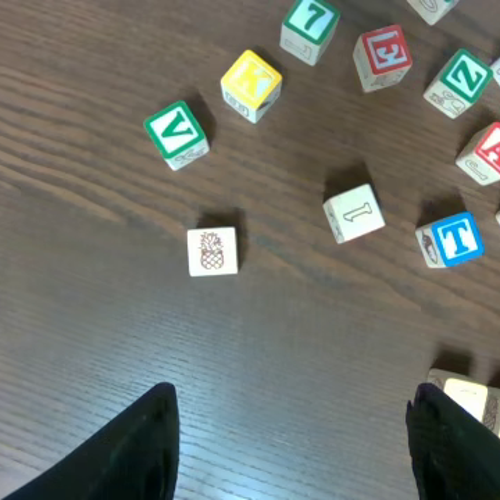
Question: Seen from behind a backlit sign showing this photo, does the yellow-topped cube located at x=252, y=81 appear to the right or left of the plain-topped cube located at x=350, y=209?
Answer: right

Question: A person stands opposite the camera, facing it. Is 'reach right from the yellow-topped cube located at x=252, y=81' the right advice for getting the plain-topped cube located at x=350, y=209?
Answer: no

